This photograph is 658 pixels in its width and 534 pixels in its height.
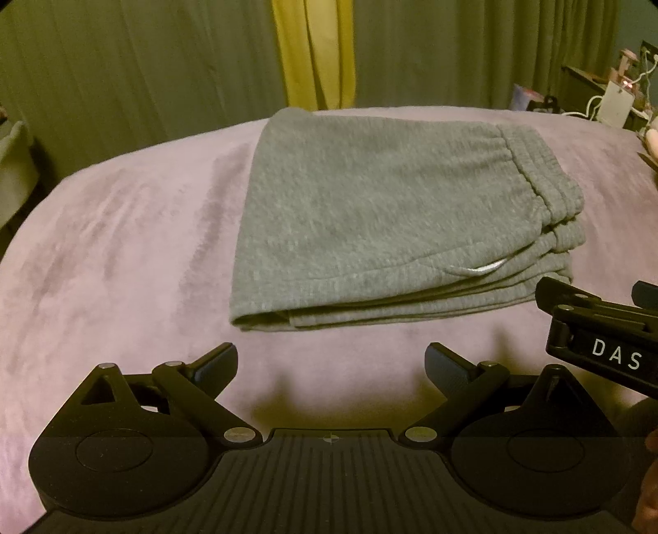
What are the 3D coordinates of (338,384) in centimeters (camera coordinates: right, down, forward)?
(0.2, 8.0, 21.6)

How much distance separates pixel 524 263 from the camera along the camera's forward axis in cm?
22.3

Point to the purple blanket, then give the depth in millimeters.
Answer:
(123, 255), 305 millimeters

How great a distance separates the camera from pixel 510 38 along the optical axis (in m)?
0.794

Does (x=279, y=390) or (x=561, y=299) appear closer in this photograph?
(x=561, y=299)

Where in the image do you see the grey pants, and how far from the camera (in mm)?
(370, 214), 258 mm

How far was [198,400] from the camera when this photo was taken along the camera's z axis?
0.075m

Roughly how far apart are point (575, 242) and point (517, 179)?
0.083 m

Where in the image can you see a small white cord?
(481, 269)

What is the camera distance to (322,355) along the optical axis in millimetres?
230

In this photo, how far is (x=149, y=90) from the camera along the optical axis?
2.853ft

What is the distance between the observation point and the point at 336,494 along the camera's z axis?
0.146 feet

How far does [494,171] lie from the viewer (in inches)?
10.25

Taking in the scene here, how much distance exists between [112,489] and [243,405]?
0.598 feet

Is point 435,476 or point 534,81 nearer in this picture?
point 435,476

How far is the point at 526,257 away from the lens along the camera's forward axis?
222 mm

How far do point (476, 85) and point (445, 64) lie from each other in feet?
0.568

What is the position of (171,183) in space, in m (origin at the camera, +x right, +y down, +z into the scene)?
(-0.232, -0.131, 0.379)

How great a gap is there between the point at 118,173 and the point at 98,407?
53.1 centimetres

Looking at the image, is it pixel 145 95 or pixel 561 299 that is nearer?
pixel 561 299
